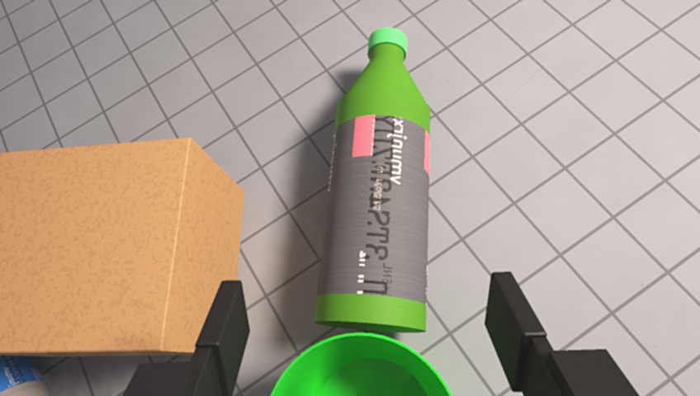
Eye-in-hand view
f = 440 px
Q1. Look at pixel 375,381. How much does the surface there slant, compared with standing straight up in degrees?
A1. 90

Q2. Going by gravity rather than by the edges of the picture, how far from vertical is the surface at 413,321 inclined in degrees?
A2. 38

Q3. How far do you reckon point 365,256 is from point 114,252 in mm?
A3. 142

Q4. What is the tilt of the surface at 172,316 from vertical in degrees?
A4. 0

